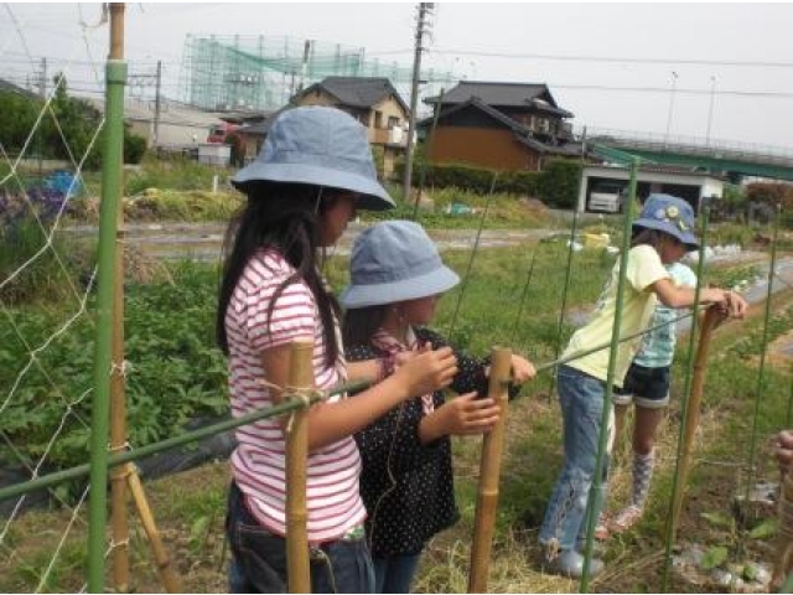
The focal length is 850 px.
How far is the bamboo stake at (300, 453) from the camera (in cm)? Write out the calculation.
Opposite edges: (300, 342), (297, 593)
Actual span: about 34.1 cm
Apparent span = sqrt((300 - 297)^2 + (593 - 342)^2) = 251 px
Distance = focal length * actual span / apparent span = 850 * 34.1 / 251 = 115.5 cm
